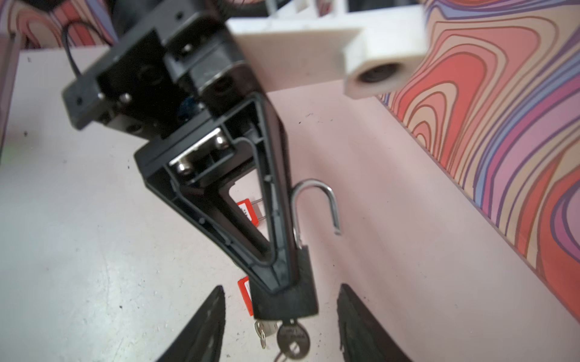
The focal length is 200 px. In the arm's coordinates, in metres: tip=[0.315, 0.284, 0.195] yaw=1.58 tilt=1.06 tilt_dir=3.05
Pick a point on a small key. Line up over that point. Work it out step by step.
Small key: at (293, 337)
Spot straight below the gripper: (276, 296)
Gap right in the image ~ 0.010 m
Gap up in the image ~ -0.015 m
Image right, in the arm's axes = (cos(yaw), sin(yaw)) = (cos(1.58), sin(1.58)) = (-0.009, 1.000)
Image up, in the arm's axes = (-sin(yaw), cos(yaw)) = (-1.000, -0.009)
Move = gap right * image right + gap up * image up = 0.010 * (-0.009, 1.000) + (-0.015) * (-1.000, -0.009) = (0.015, 0.010) m
New position = tip + move = (0.315, 0.284) + (0.015, 0.010) = (0.330, 0.294) m
Distance to move = sqrt(0.015**2 + 0.010**2) = 0.018 m
Lined up already (within 0.02 m)? 0.018 < 0.02, so yes
